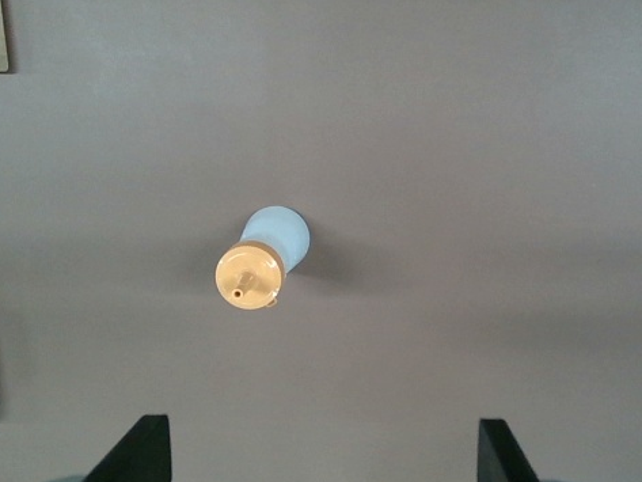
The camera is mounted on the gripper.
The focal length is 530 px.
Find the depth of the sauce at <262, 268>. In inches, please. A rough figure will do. Estimated at 16 in.
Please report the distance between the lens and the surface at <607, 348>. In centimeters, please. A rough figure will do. I'd say 56 cm.
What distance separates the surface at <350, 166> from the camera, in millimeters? It's roughly 550 mm from the lens.
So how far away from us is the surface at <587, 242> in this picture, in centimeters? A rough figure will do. I'd say 54 cm.
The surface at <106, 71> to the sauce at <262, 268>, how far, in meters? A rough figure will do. It comes to 0.30 m.
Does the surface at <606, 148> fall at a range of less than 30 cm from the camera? No
